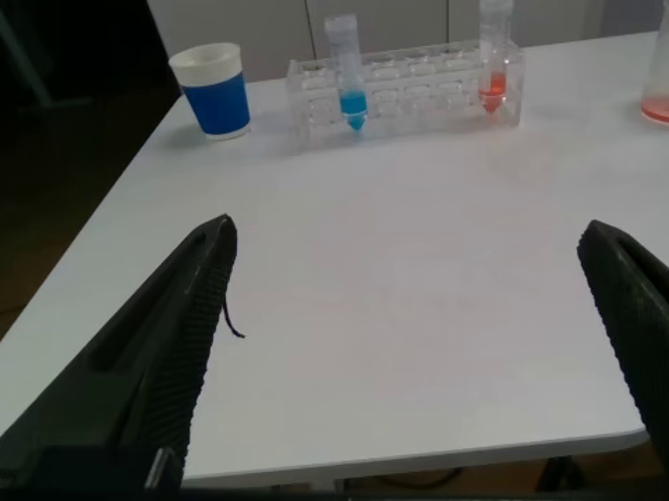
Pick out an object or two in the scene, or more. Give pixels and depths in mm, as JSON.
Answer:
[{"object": "red test tube", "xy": [492, 59], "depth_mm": 432}, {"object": "blue test tube", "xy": [347, 73], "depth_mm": 447}]

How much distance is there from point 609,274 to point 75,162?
2.678 metres

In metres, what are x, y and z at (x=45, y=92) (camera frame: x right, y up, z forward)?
(-1.908, 1.049, 3.092)

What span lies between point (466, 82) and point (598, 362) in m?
0.312

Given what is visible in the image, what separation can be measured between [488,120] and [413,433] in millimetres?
360

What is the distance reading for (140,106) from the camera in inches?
110.24

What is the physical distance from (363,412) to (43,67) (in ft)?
12.001

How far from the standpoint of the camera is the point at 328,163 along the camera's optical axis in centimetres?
46.1

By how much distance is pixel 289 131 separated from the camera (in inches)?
20.82

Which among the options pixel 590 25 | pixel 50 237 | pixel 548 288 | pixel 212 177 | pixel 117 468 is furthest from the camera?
pixel 50 237

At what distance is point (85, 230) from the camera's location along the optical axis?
0.431 m

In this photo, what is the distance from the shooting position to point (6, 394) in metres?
0.298

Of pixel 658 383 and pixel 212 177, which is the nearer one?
pixel 658 383

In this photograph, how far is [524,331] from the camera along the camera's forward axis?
0.269 m

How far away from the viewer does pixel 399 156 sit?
450 mm

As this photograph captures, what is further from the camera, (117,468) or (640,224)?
(640,224)

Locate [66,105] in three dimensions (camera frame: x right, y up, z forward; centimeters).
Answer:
(-172.0, 93.9, 299.9)

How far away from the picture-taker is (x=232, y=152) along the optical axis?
51.2 centimetres
